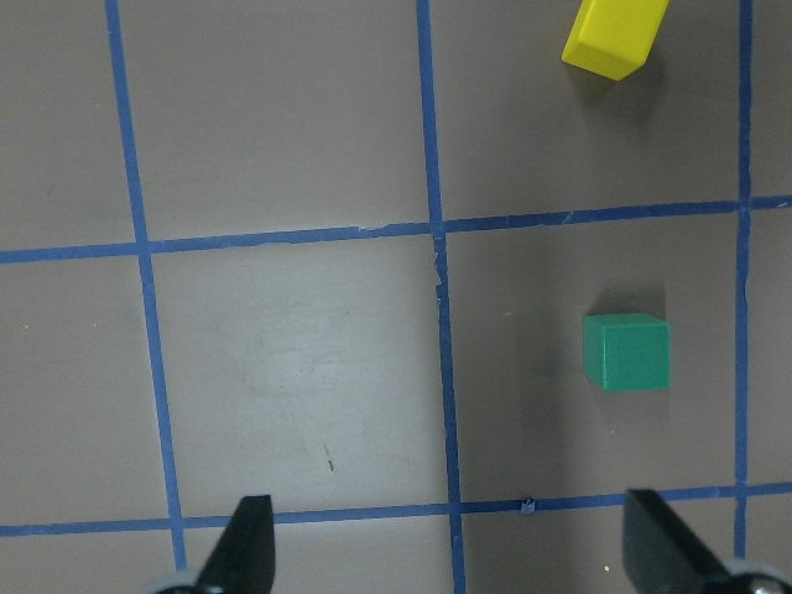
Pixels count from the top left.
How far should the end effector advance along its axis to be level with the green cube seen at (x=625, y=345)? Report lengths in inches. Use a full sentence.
Depth-wise, along the approach, the green cube seen at (x=625, y=345) lies in front of the fingers by 10.1 in.
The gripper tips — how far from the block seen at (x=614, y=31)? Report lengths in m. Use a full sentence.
The separation between the fingertips and the block seen at (x=614, y=31) measures 0.356 m.
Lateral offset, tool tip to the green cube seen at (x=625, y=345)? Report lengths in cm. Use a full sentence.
The arm's lateral step to align the jaws with the green cube seen at (x=625, y=345) is 14.9 cm to the right.
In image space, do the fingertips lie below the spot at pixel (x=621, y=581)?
No.
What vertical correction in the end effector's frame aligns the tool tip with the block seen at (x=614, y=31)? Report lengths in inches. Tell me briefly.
Move 8.3 in up.
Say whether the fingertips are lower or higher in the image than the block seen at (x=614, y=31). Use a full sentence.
In the image, the fingertips appear lower than the block seen at (x=614, y=31).
